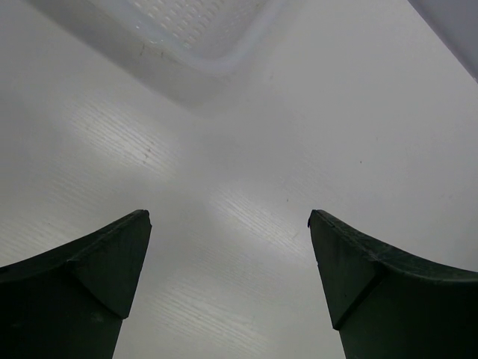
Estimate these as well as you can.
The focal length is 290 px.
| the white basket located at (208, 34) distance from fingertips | 26.3 centimetres |
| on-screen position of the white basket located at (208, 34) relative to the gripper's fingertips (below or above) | above |
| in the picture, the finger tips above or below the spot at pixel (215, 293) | above |
